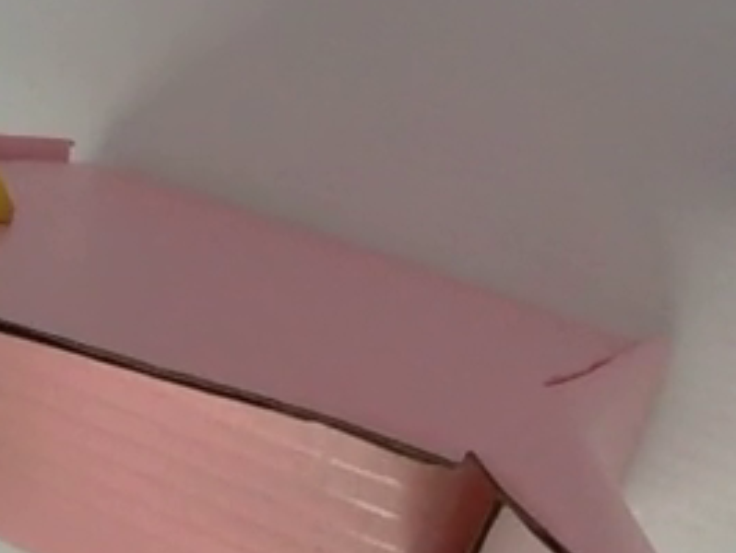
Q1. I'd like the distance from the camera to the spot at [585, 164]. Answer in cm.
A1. Approx. 22.8 cm.

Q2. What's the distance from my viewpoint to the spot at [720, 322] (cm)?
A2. Approx. 21.6 cm.

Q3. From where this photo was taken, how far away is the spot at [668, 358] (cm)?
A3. Approx. 22.0 cm.

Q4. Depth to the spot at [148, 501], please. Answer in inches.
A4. Approx. 5.0 in.

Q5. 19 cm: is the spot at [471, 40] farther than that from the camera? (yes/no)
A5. Yes.

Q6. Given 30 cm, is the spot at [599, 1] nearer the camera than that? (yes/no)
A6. Yes.

